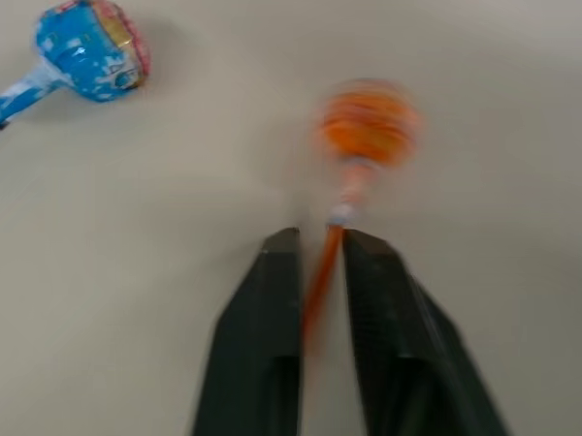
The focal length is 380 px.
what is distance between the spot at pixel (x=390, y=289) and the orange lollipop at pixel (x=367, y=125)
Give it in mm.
about 47 mm
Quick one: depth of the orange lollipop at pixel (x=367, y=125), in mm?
about 99 mm
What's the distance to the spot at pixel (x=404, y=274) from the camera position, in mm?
about 74 mm
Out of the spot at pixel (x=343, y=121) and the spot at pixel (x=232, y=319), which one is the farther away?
the spot at pixel (x=343, y=121)
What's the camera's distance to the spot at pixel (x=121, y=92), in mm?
about 118 mm
